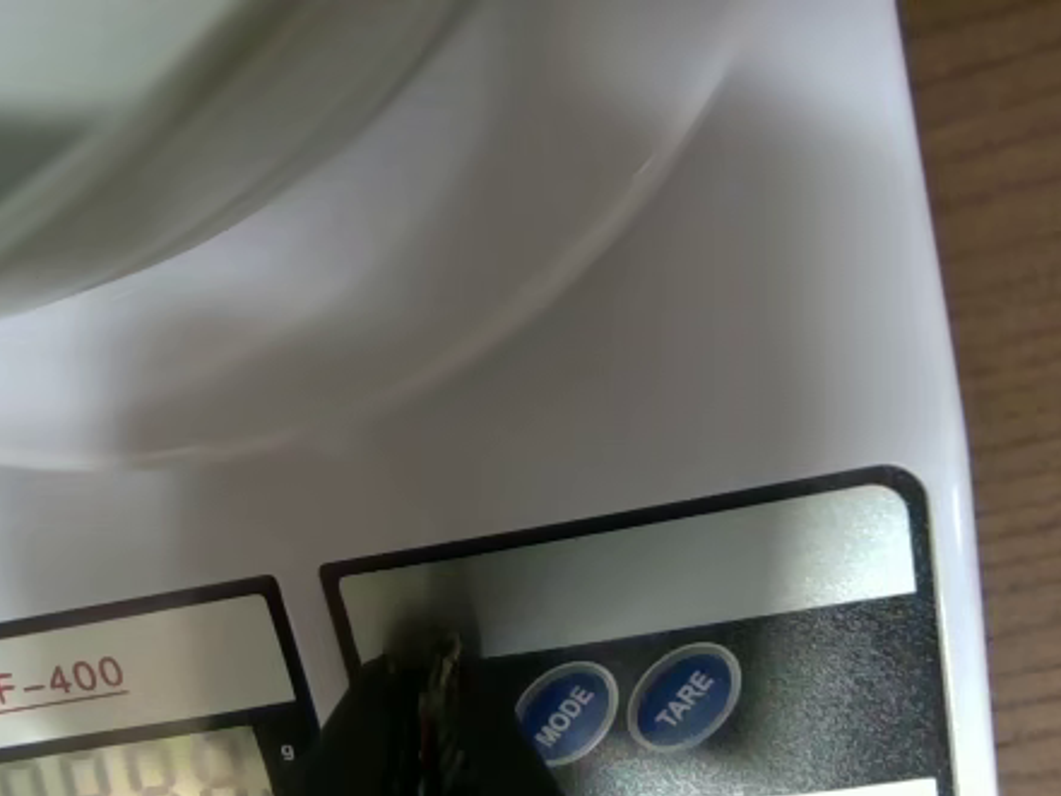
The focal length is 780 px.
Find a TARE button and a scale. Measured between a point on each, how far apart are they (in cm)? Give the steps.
TARE button: at (691, 684), depth ~ 9.1 cm
Scale: at (665, 496), depth ~ 8.7 cm
Difference in the image plane ~ 2.3 cm
Depth difference = 9.1 - 8.7 = 0.4 cm
Total distance = sqrt(difference in the image plane**2 + depth difference**2) = sqrt(2.3**2 + 0.4**2) = 2.3 cm
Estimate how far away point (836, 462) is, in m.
0.084
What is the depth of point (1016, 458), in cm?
10.1
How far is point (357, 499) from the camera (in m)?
0.091
